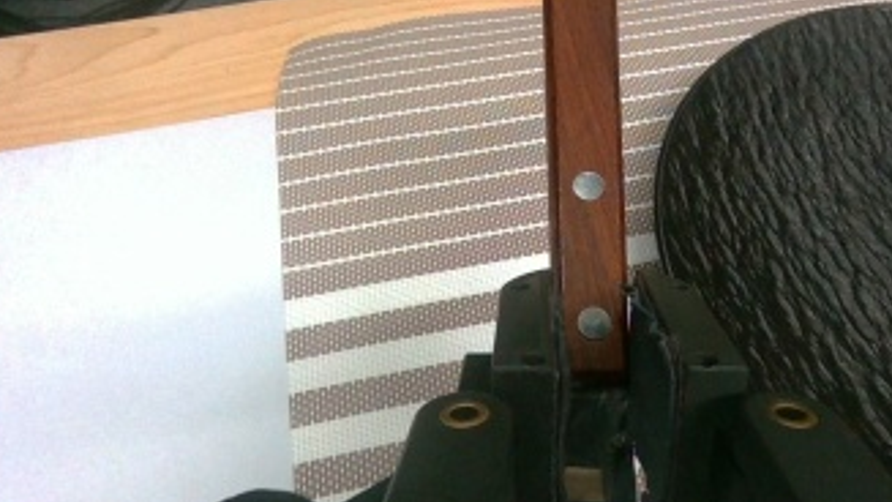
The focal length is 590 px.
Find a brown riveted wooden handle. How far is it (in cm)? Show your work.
Pixel: (582, 96)
Edges: (551, 178), (620, 175)
Span in pixels = √((620 - 551)² + (178 - 175)²) = 69 px
Actual span ≈ 1.1 cm
Distance from the camera = focal length · actual span / span in pixels = 590 · 1.1 / 69 = 9.4 cm
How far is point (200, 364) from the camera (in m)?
0.19
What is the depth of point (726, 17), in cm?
27.0
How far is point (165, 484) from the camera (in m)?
0.17
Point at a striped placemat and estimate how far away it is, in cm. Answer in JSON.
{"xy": [410, 124], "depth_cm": 23.6}
